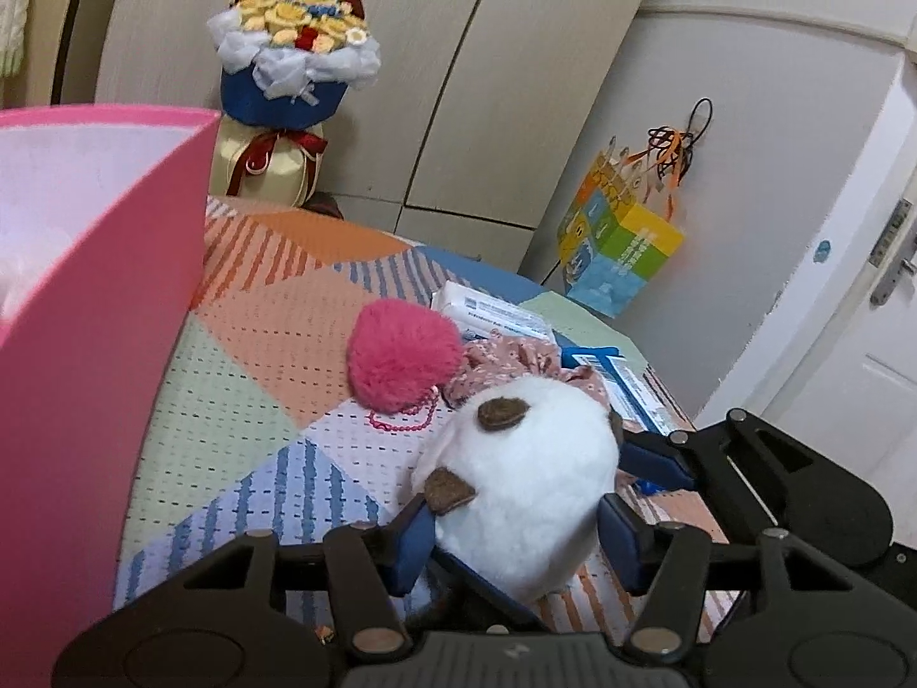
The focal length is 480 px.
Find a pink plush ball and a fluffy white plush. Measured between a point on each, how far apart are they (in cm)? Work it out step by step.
Pink plush ball: pixel (404, 348), depth ≈ 22.6 cm
Fluffy white plush: pixel (541, 475), depth ≈ 14.2 cm
Difference across the image ≈ 7.7 cm
Depth difference = 22.6 - 14.2 = 8.4 cm
Total distance = sqrt(difference across the image^2 + depth difference^2) = sqrt(7.7^2 + 8.4^2) = 11.4 cm
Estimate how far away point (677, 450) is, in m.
0.171
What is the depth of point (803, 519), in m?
0.130
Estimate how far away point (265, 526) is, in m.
0.164
